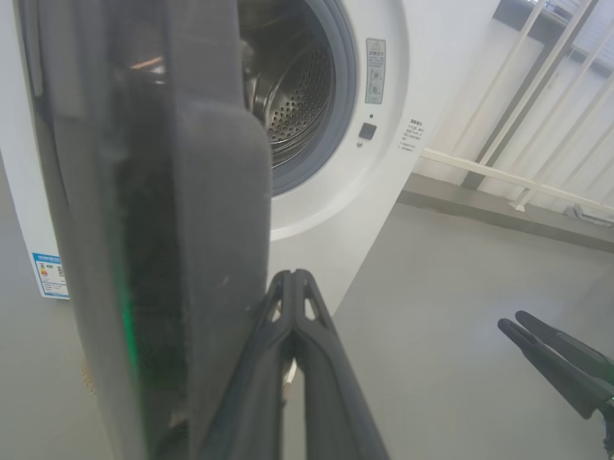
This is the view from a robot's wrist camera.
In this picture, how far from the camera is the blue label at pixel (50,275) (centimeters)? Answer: I'd say 53.9 cm.
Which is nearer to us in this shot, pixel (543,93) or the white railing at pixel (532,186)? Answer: The closer one is pixel (543,93).
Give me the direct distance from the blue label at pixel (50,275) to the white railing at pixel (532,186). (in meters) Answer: They're about 1.867 m apart.
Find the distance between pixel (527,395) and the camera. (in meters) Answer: I'd estimate 0.784 m.
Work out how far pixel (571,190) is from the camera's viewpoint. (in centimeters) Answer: 159.9 cm or so.
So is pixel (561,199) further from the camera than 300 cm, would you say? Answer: no
